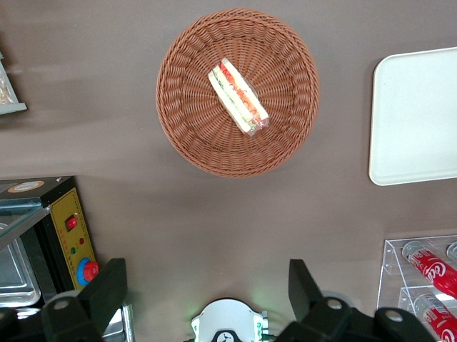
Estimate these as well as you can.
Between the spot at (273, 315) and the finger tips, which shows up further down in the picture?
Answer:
the spot at (273, 315)
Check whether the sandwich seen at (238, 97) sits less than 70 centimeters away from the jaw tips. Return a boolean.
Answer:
true
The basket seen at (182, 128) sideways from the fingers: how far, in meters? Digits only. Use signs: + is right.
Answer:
-0.079
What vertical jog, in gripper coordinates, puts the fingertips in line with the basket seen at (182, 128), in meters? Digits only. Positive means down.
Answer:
-0.078
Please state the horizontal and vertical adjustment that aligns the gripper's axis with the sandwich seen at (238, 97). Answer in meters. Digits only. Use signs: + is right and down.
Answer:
[0.027, -0.130]
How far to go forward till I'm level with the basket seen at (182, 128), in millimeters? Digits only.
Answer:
397
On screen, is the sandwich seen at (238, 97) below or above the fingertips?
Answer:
above
